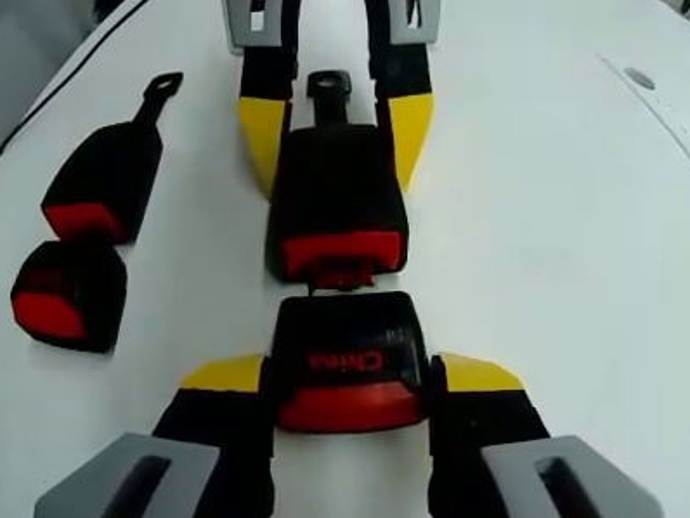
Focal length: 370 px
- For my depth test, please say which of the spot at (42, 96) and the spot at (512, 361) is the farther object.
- It's the spot at (42, 96).
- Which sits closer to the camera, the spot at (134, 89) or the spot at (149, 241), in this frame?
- It looks like the spot at (149, 241) is nearer.
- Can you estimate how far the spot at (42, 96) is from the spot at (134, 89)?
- Just about 12.9 cm.
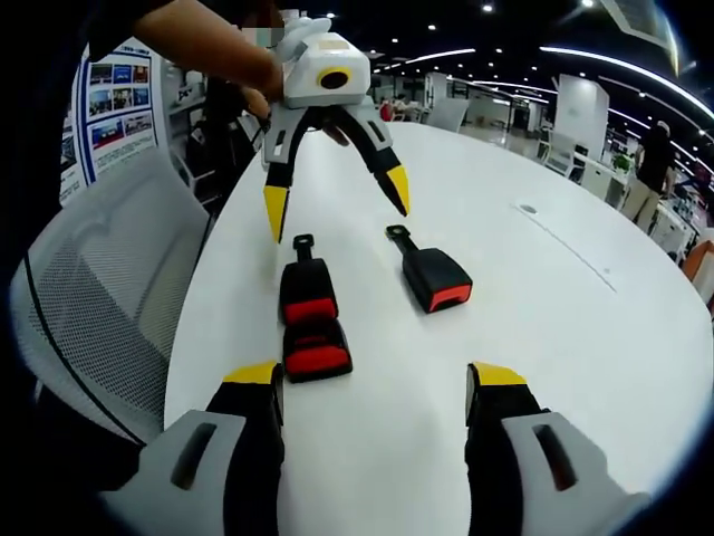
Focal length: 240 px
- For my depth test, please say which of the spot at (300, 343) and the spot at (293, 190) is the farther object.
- It's the spot at (293, 190).
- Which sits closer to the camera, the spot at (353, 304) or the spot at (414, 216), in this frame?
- It looks like the spot at (353, 304) is nearer.
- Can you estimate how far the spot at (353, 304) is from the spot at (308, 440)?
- Just about 13.6 cm.
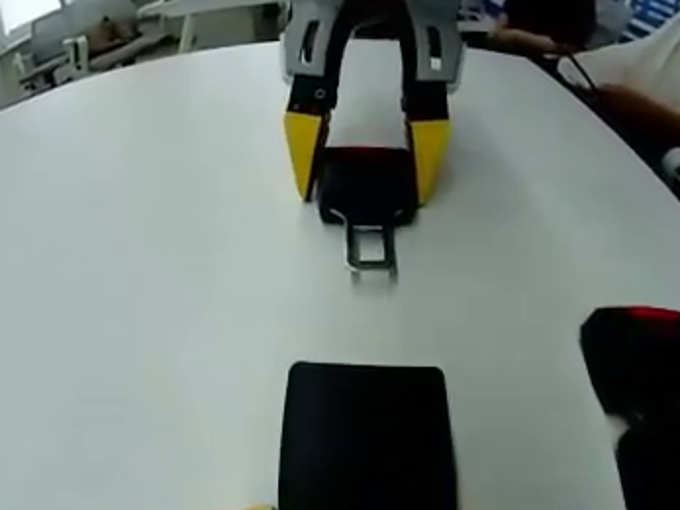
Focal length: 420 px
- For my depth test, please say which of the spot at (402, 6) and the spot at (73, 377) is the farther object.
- It's the spot at (402, 6).
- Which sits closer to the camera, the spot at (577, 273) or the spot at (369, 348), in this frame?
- It looks like the spot at (369, 348) is nearer.
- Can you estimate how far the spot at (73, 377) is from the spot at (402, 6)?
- Just about 25.3 cm.
